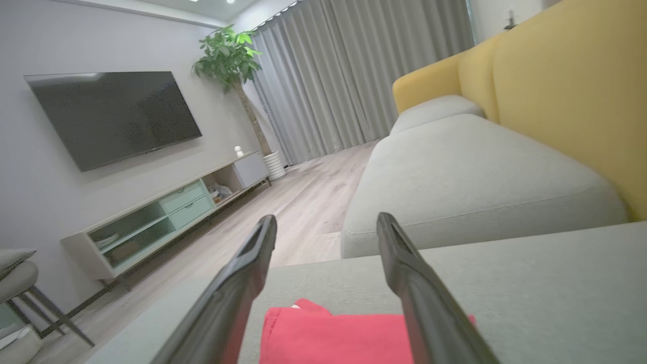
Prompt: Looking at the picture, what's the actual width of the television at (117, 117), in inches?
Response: 28.1 in.

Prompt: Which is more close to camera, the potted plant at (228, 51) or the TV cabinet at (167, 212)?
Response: The TV cabinet.

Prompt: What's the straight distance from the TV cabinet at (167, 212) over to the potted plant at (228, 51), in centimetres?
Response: 196.7 cm.

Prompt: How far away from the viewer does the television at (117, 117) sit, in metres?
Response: 1.988 m.

